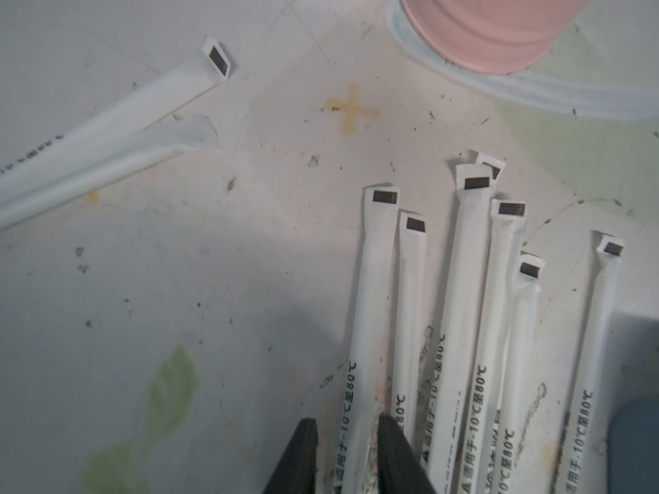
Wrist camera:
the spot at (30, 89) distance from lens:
12.2 centimeters.
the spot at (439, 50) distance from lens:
13.6 centimeters.
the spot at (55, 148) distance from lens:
11.8 centimeters.
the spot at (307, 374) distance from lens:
10.9 centimeters.
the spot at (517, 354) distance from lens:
11.5 centimeters.
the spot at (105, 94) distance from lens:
12.5 centimeters.
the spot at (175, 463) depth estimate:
10.1 centimeters.
